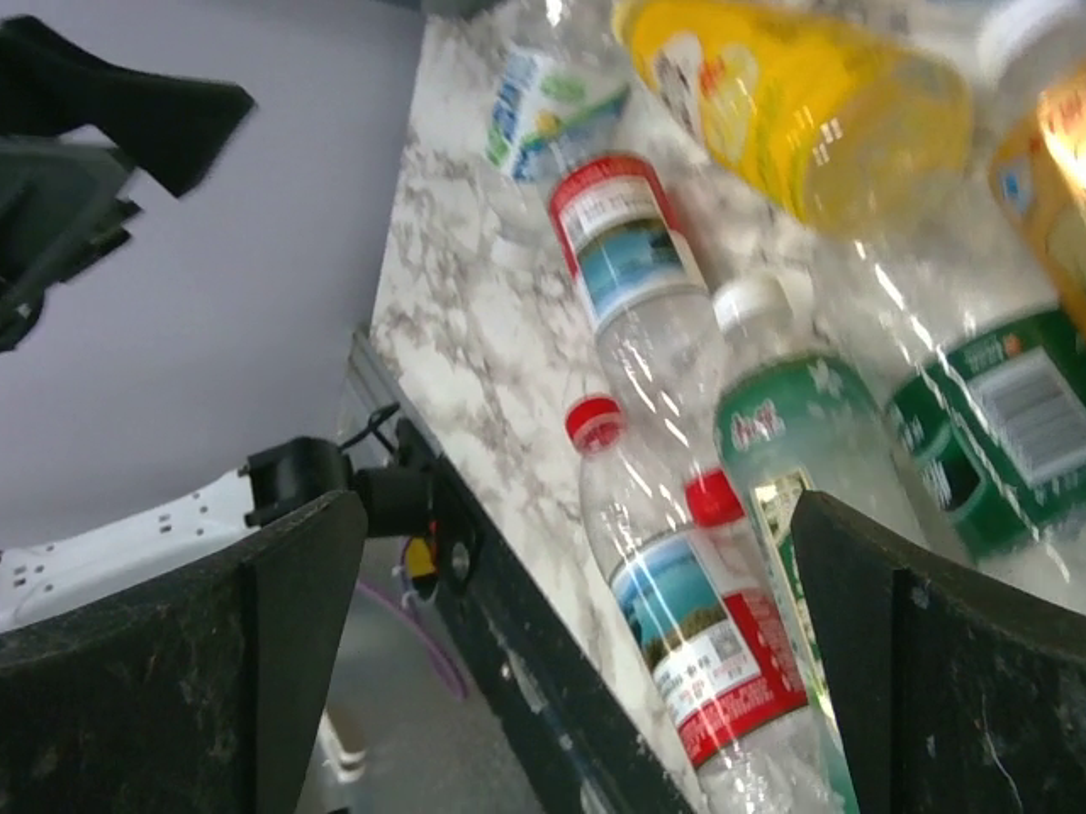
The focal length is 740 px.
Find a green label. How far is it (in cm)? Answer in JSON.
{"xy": [1018, 433], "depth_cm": 19.6}
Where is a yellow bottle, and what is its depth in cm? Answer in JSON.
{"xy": [825, 111], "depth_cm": 23.6}
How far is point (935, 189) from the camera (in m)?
0.242
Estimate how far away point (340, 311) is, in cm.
84.1
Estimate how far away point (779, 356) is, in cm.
27.7
